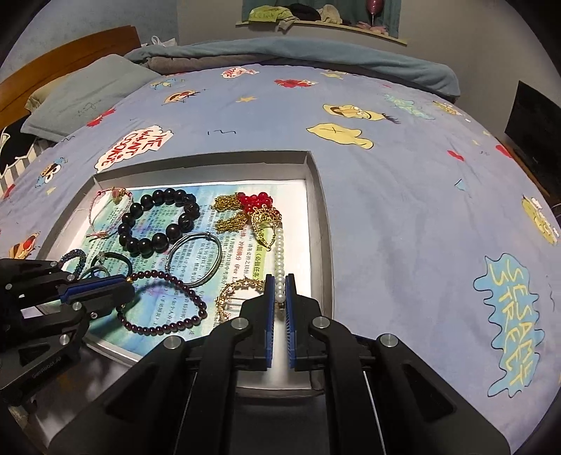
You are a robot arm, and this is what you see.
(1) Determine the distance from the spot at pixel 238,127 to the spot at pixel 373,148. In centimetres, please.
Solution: Close to 21.1 centimetres.
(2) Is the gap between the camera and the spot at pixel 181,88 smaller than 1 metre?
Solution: Yep
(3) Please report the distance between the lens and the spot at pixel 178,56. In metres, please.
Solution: That's 0.773 metres.
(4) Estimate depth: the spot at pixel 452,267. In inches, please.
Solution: The depth is 5.6 inches.
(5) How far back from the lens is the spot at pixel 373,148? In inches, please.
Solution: Looks like 10.4 inches.
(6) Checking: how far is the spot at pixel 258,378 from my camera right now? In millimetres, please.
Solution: Close to 95 millimetres.
